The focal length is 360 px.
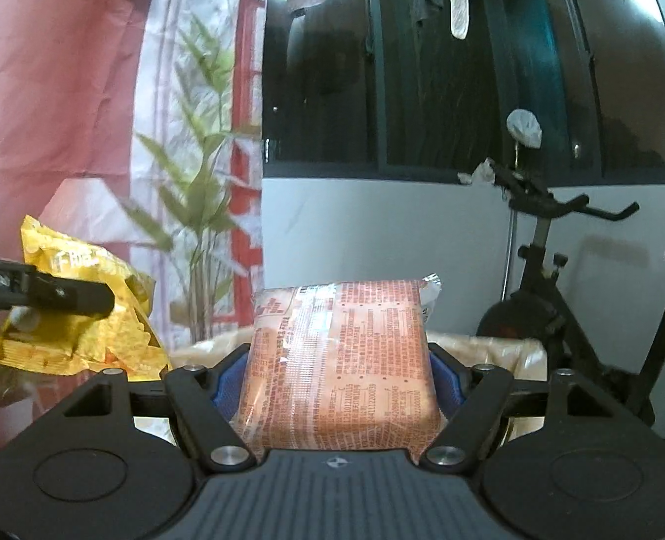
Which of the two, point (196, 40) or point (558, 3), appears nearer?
point (196, 40)

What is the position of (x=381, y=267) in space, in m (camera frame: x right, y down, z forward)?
(0.180, -0.008, 1.359)

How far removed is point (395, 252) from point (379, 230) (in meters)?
0.10

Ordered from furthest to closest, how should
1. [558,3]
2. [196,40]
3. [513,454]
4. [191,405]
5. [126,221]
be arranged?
[558,3] > [196,40] > [126,221] > [191,405] > [513,454]

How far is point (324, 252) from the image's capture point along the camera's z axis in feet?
4.20

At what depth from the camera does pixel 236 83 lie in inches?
31.74

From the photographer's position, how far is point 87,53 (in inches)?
18.74

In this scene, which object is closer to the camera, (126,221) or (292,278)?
(126,221)

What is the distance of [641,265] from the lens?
91.8 centimetres

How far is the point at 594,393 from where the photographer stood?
68mm

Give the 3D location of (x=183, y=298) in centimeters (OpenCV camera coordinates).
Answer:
(-31.8, 6.3, 74.2)

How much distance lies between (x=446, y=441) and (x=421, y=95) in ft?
5.61

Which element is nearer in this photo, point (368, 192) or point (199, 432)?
point (199, 432)

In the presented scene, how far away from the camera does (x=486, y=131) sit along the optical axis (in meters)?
1.59

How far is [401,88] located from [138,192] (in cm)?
126.1

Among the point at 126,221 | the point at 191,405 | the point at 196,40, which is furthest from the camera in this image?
the point at 196,40

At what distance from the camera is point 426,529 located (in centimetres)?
4.0

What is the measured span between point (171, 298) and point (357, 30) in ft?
4.47

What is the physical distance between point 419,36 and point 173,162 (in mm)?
1404

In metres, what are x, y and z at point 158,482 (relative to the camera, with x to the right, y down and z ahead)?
(-0.027, 0.034, 0.046)

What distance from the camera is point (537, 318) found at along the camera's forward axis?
1.10 metres

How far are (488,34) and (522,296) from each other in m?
1.42

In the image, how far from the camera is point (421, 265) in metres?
1.41
